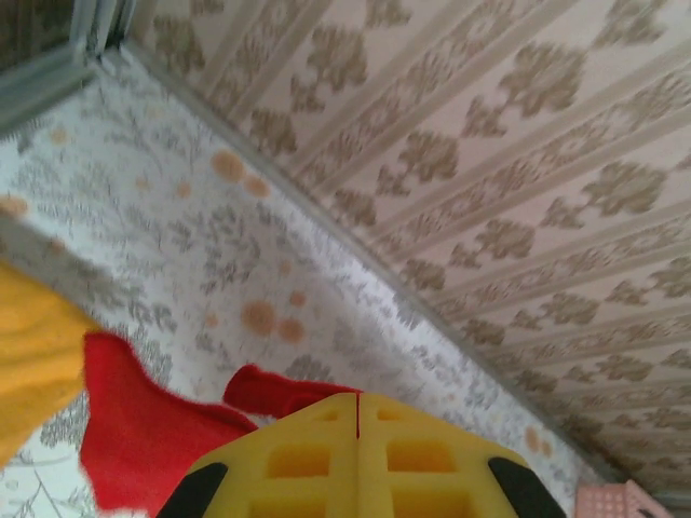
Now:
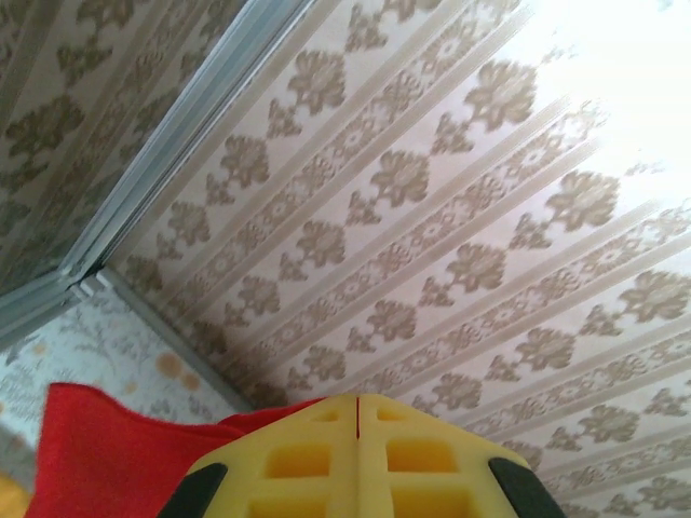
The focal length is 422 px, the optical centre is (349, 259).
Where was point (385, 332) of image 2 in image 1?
[527, 102]
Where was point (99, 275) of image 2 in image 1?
[124, 50]
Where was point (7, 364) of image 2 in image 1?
[19, 153]
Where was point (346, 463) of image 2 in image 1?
on the gripper
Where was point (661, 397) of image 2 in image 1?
out of view
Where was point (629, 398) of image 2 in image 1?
out of view
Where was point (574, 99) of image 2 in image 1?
out of view
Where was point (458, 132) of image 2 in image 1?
out of view
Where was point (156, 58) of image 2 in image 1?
out of view
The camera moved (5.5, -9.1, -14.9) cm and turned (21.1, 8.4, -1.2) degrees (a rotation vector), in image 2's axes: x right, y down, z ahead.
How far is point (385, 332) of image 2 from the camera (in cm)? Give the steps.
Match in image 1: (527, 102)
Lens distortion: small
With the camera's turn undone = (527, 102) rotated by (-21.1, -8.4, 1.2) degrees = (451, 270)
Disparity in x = 451 - 385 = 66 px
Pixels from centre = 451 - 349 = 102 px
Depth = (focal length · move right - pixels from centre · move ahead) / disparity = (422 · 5.5 - 102 · (-14.9)) / 66 = (2321 - (-1519.8)) / 66 = 3840.8 / 66 = 58.2 cm
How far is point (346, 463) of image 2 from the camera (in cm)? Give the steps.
Match in image 1: it moves with the camera, so can't triangulate
Estimated depth ≈ 6.4 cm
